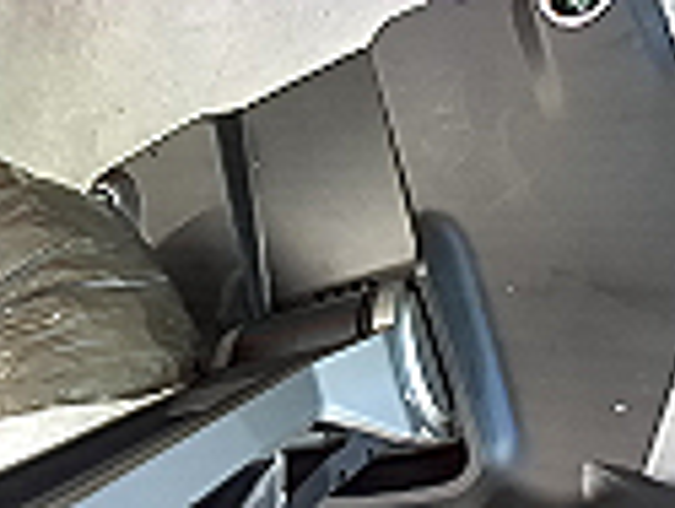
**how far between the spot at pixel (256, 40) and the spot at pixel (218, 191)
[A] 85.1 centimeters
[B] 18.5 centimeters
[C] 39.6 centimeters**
C

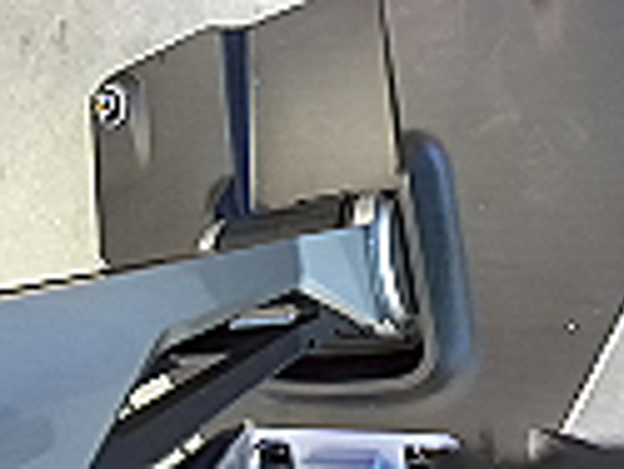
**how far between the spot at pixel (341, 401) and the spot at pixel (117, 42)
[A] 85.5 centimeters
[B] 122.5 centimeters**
A

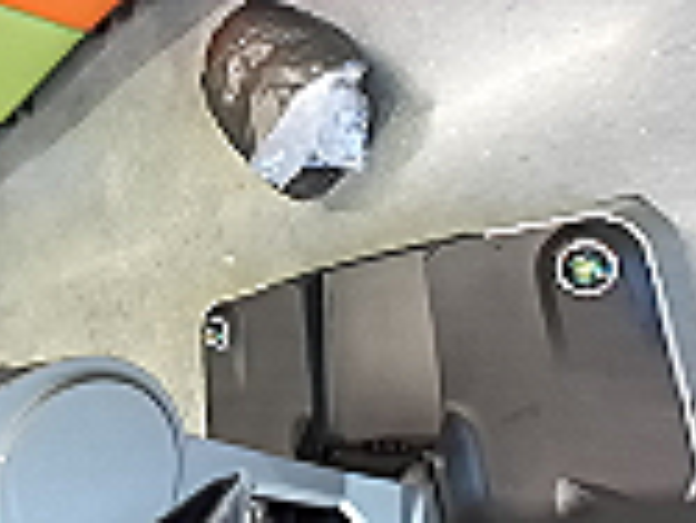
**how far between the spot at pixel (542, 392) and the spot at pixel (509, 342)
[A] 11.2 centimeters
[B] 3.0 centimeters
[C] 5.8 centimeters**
C

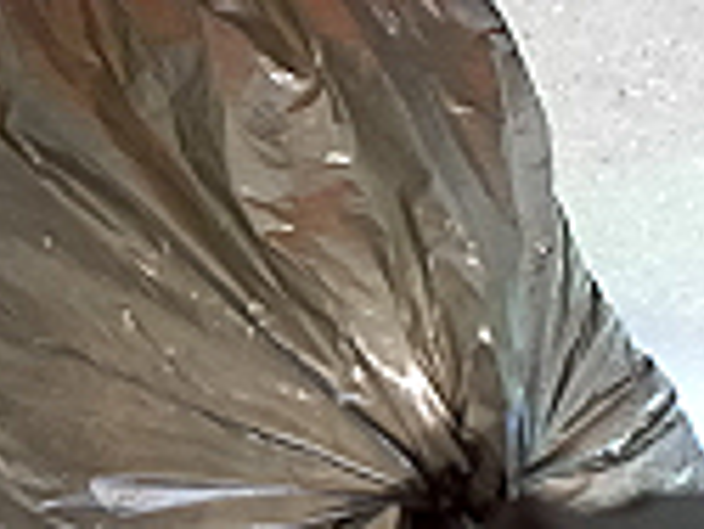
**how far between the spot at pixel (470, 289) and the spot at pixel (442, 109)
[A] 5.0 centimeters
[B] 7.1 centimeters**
A

